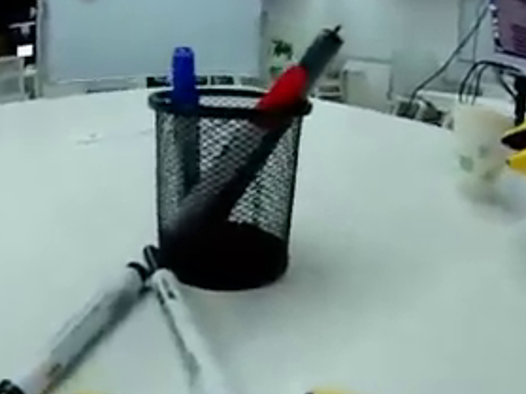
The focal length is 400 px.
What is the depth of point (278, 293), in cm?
20.8
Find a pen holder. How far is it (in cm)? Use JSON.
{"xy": [219, 149], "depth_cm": 18.1}
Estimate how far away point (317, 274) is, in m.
0.225
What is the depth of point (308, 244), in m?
0.261
